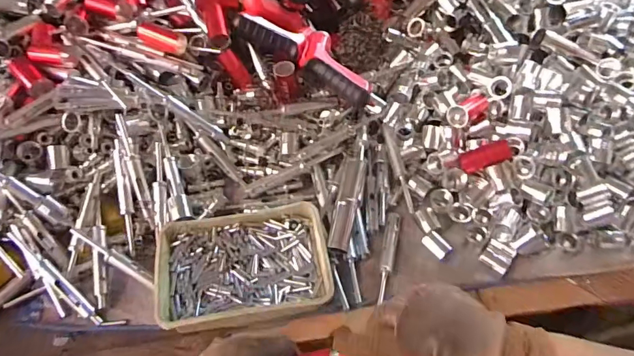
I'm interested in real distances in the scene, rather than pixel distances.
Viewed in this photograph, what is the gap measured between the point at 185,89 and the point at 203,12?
116 mm

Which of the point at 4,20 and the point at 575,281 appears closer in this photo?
the point at 575,281

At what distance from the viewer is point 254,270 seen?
0.55m

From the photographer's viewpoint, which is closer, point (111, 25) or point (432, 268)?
point (432, 268)

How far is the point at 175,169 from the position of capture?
0.60 meters

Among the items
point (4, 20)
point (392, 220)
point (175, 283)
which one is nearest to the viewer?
point (175, 283)

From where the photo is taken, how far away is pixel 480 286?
0.55 metres

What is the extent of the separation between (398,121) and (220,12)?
0.30 m

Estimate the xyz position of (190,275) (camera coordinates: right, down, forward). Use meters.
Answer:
(-0.153, 0.118, 0.533)

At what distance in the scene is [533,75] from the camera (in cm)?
62.1

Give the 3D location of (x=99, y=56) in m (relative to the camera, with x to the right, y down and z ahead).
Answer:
(-0.300, -0.168, 0.608)

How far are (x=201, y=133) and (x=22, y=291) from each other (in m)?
0.29

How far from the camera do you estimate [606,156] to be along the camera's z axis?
1.867 feet

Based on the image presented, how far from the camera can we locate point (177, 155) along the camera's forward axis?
611 mm

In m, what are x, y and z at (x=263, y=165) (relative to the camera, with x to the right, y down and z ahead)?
(-0.078, -0.018, 0.644)

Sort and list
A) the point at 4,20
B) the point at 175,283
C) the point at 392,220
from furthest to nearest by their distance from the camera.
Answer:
1. the point at 4,20
2. the point at 392,220
3. the point at 175,283

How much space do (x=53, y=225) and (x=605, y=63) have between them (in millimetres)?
788

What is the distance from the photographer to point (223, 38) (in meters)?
0.63

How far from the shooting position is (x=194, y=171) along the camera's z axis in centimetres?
61.8

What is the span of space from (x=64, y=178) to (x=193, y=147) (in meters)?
0.17

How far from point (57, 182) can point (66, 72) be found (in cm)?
15.1

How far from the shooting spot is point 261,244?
1.846 ft

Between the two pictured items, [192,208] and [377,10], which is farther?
[377,10]
